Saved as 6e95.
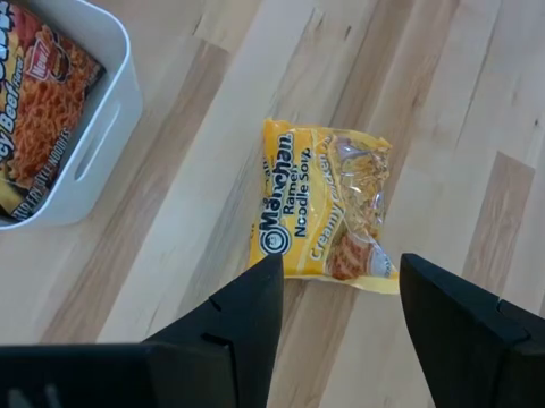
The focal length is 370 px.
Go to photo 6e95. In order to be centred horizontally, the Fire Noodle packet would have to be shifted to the right.
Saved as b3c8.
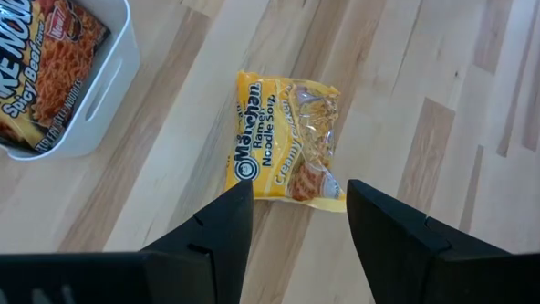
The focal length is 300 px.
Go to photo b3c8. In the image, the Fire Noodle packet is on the left.
